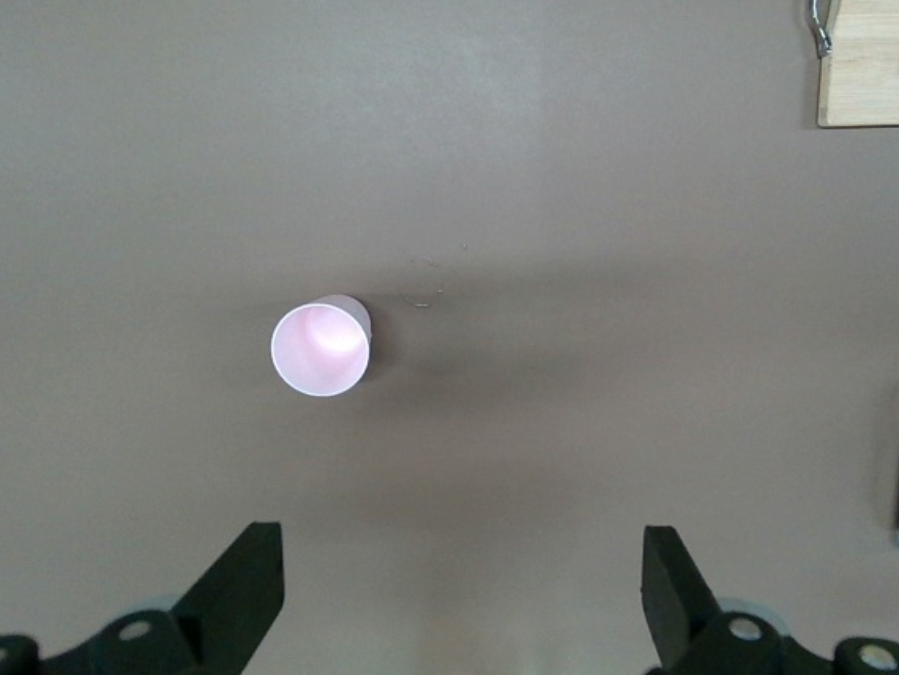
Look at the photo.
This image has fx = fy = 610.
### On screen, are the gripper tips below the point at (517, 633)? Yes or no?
No.

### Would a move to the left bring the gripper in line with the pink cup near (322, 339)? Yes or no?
Yes.

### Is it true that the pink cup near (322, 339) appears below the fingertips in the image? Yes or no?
No.

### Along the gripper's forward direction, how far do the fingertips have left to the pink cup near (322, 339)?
0.392 m.

